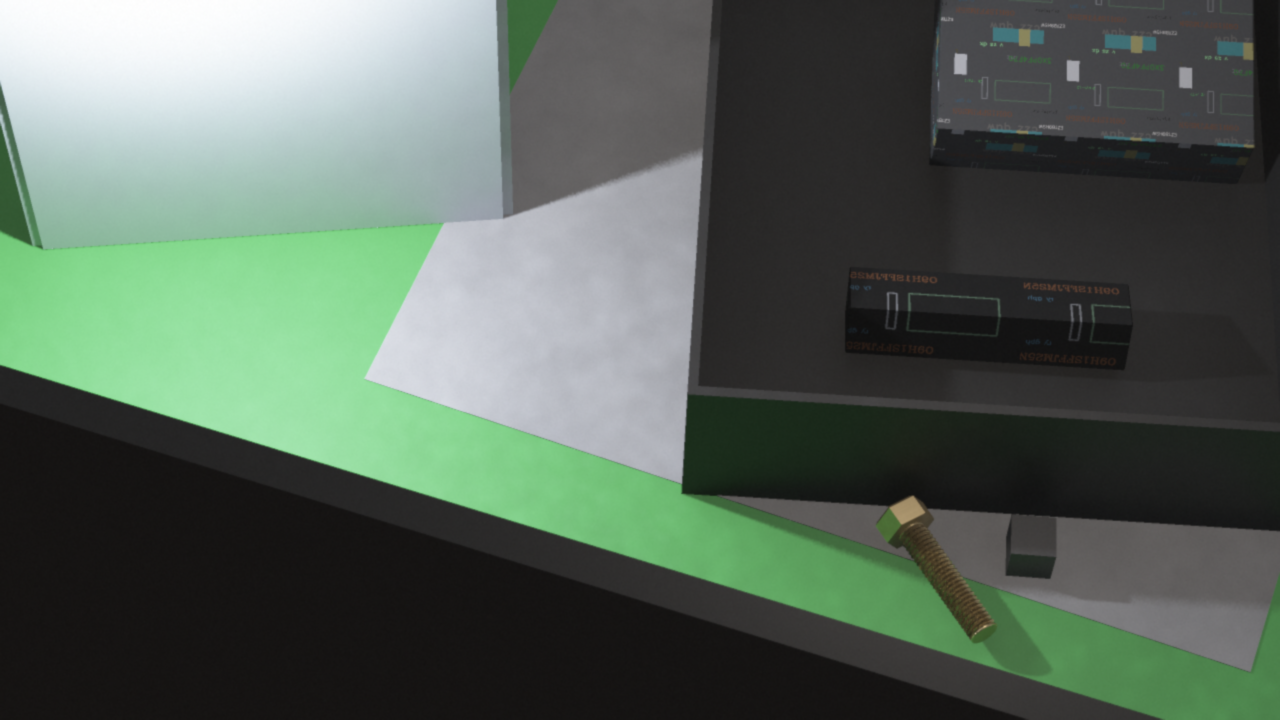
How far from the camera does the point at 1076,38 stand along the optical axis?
2052 mm

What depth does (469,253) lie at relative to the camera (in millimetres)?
2038

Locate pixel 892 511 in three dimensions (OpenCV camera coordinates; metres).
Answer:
(0.161, 0.097, 1.895)

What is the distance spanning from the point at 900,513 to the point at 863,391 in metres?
0.12

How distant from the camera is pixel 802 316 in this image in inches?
79.21

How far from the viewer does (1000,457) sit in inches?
73.81

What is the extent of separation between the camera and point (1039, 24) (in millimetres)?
2055

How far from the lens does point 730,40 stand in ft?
7.03

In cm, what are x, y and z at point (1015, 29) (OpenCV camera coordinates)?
(25.9, -22.8, 205.4)

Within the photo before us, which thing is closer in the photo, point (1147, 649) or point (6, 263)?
point (1147, 649)

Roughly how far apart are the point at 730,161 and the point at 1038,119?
21.7 centimetres

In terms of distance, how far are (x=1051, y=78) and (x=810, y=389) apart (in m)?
0.28

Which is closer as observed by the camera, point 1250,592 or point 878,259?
point 1250,592

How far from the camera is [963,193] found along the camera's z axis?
2.07 metres

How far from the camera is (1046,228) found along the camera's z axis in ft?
6.75

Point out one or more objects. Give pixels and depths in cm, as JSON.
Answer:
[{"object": "box", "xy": [988, 318], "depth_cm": 195.6}]

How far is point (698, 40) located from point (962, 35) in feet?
0.67
